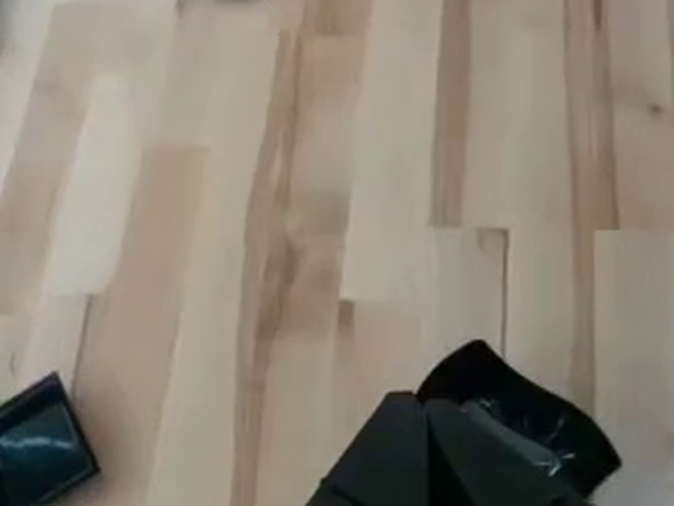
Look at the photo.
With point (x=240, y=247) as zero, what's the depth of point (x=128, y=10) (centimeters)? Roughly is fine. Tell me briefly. It's 8 centimetres farther away.
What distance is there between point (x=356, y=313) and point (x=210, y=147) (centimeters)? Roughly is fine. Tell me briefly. They're about 14 centimetres apart.
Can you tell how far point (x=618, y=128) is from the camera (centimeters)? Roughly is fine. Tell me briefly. Roughly 40 centimetres from the viewpoint.
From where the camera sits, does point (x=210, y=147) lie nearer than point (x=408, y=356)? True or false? False.
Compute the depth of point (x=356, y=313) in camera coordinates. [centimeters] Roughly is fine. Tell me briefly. Approximately 39 centimetres.
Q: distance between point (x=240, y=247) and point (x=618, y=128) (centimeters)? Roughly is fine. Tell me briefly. 22 centimetres or so.
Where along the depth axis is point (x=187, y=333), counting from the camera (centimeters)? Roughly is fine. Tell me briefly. Roughly 40 centimetres.
